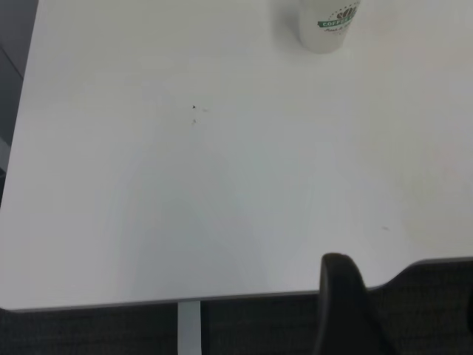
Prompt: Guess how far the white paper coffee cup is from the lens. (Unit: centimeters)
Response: 55.2 cm

